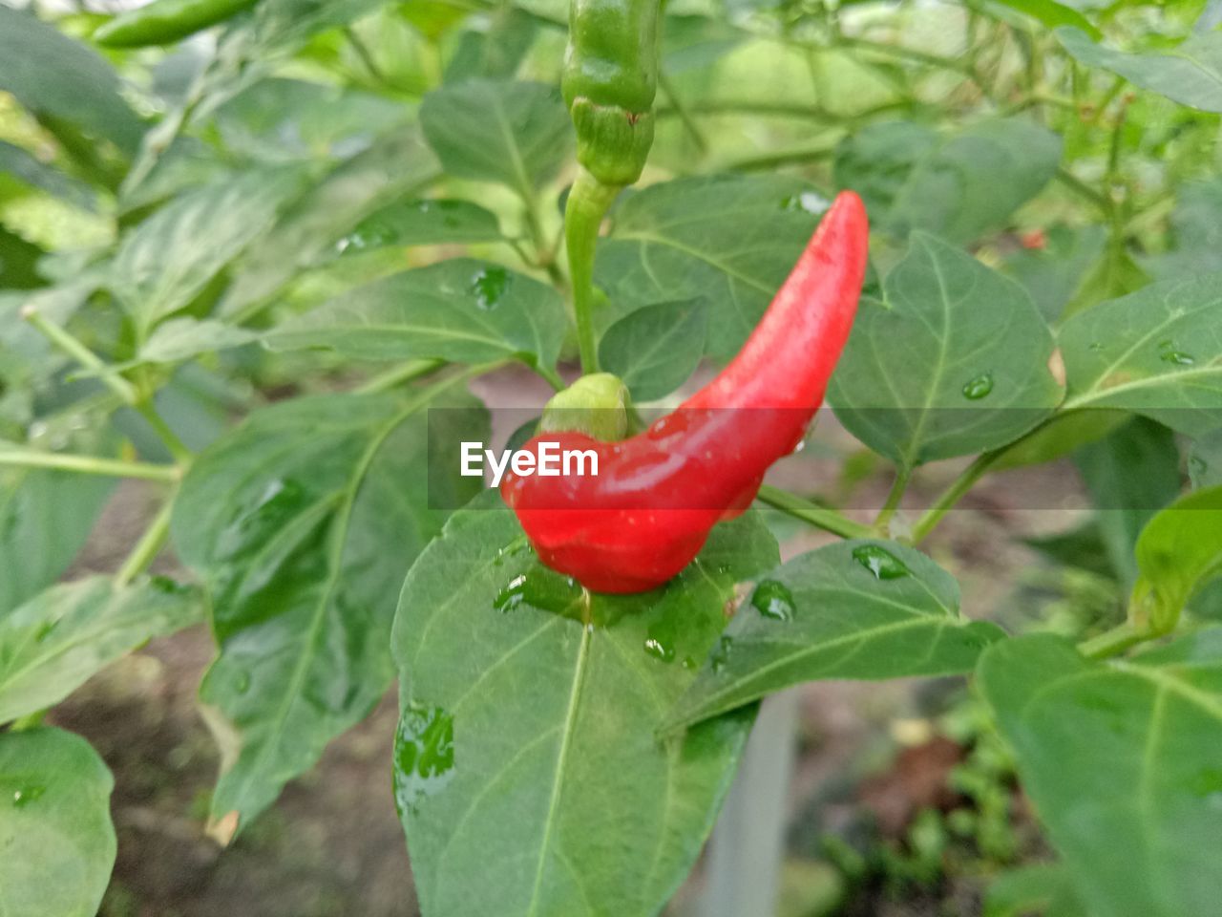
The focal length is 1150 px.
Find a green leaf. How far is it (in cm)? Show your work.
Location: (306, 575)
Edges: (226, 839), (354, 398)
Apparent span = √((354 - 226)² + (839 - 398)²) = 459 px
Real span ≈ 5.8 cm
Distance = focal length × real span / apparent span = 1150 × 5.8 / 459 = 14.5 cm
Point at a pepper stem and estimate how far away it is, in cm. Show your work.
Location: (581, 254)
Edges: (584, 169), (584, 372)
Apparent span = 372 - 169 = 203 px
Real span ≈ 2.1 cm
Distance = focal length × real span / apparent span = 1150 × 2.1 / 203 = 11.9 cm
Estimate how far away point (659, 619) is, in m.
0.10
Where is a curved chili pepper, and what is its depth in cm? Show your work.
Location: (703, 435)
Edges: (567, 573), (864, 206)
Apparent span = √((864 - 567)² + (573 - 206)²) = 472 px
Real span ≈ 4.4 cm
Distance = focal length × real span / apparent span = 1150 × 4.4 / 472 = 10.7 cm
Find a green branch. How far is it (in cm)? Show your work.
Location: (812, 514)
Edges: (759, 492), (872, 536)
Apparent span = √((872 - 759)² + (536 - 492)²) = 121 px
Real span ≈ 1.3 cm
Distance = focal length × real span / apparent span = 1150 × 1.3 / 121 = 12.4 cm
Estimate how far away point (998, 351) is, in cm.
12.1
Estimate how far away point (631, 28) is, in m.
0.10
